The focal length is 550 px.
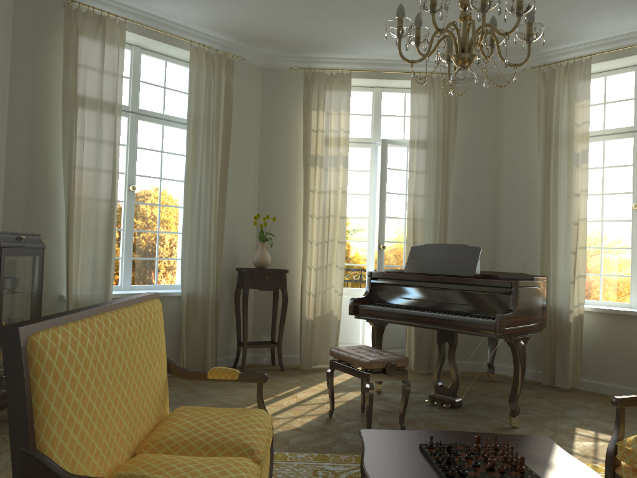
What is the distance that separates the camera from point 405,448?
7.72 feet

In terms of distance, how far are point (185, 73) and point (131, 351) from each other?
4.67 metres

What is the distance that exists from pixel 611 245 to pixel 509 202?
3.77ft

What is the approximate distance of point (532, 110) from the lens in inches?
245

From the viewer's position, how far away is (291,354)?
6.46 metres

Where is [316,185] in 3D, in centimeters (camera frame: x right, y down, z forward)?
(-3, -61, 636)

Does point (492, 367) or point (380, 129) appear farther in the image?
point (380, 129)

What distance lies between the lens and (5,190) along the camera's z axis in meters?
4.61

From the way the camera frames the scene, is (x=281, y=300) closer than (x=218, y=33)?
No

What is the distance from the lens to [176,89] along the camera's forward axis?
6.09 metres

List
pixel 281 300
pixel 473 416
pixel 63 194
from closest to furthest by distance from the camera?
pixel 473 416
pixel 63 194
pixel 281 300

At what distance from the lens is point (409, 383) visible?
4.13 meters

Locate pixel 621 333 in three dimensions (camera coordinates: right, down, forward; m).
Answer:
(3.01, 0.94, 5.49)

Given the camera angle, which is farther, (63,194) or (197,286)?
(197,286)

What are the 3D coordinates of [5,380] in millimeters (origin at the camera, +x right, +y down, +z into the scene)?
(-822, 372, 1450)

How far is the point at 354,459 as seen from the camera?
138 inches

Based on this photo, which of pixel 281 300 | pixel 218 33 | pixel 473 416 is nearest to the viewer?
pixel 473 416

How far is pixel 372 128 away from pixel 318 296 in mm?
2194

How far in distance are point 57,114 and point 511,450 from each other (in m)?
4.55

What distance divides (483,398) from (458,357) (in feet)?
4.06

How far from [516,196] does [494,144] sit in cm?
69

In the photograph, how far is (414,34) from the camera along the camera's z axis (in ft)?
8.57

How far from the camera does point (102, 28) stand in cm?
498
